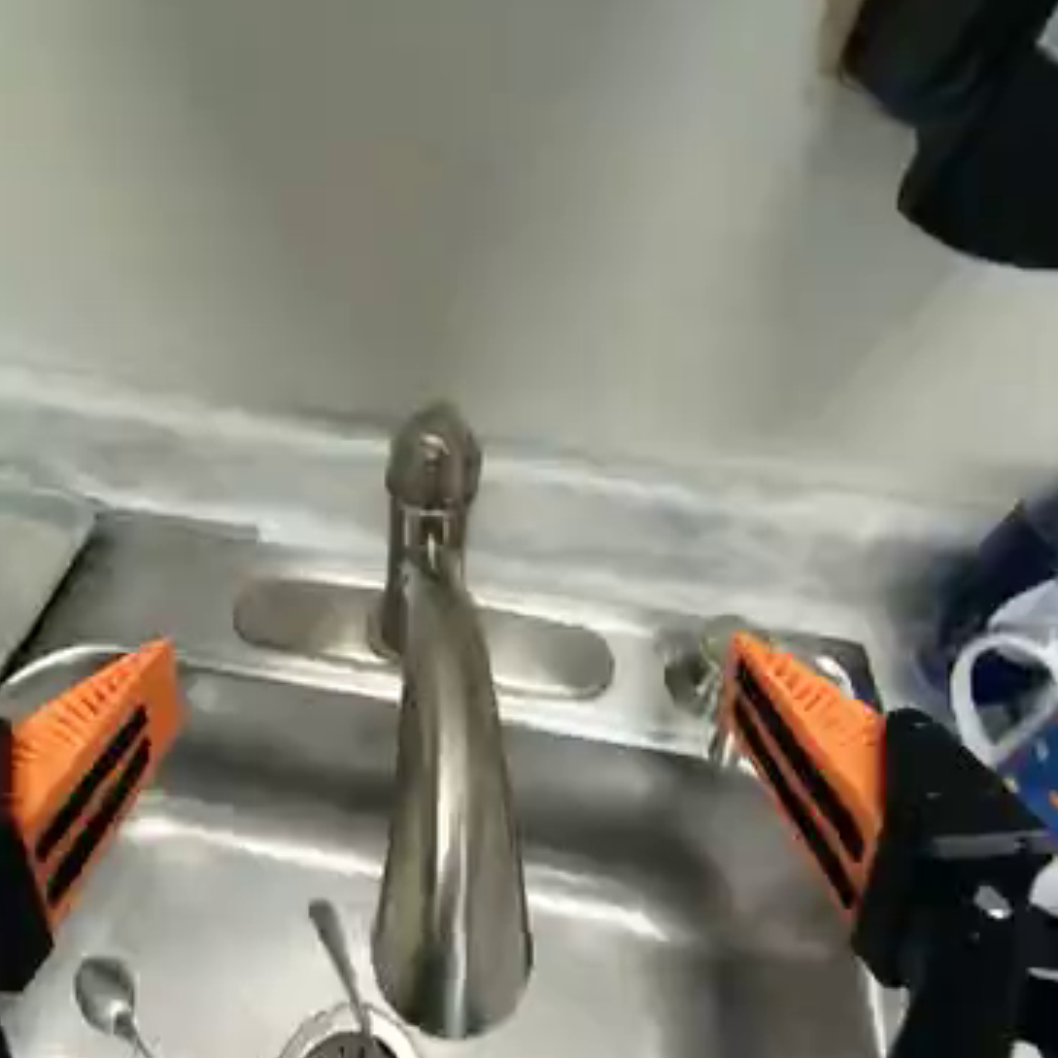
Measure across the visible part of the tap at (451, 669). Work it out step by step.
Real size: about 23.4 cm
Edge pixels: (451, 406), (451, 1039)
Size in pixels = 1039 - 406 = 633 px
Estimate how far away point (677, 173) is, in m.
0.33
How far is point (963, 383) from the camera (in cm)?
39.6
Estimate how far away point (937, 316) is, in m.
0.37
